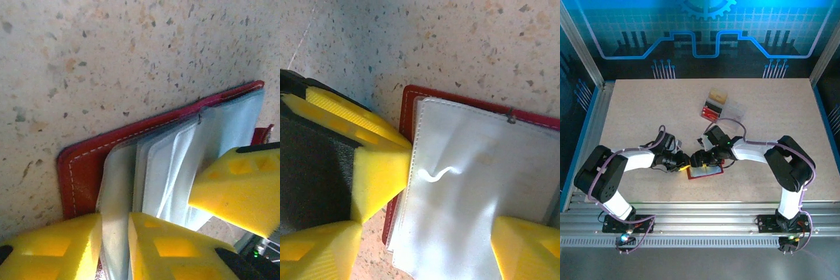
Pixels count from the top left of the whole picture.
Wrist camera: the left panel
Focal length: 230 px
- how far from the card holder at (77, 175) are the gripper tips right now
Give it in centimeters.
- 2.9 cm.
